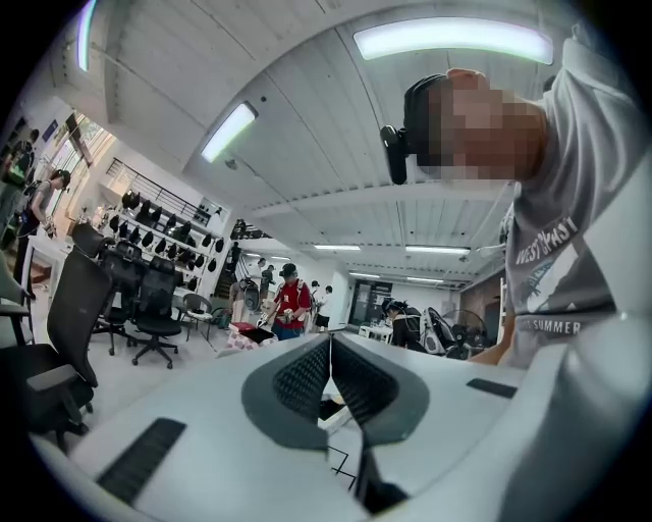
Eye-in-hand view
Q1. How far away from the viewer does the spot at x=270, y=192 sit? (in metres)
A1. 2.74 metres.

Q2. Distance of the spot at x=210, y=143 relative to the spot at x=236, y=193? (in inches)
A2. 69 inches.

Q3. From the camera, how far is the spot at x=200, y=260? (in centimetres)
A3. 227 centimetres.

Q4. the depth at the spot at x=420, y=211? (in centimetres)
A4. 229 centimetres.

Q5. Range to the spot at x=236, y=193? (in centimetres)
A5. 292 centimetres.

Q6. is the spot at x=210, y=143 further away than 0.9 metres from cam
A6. Yep.

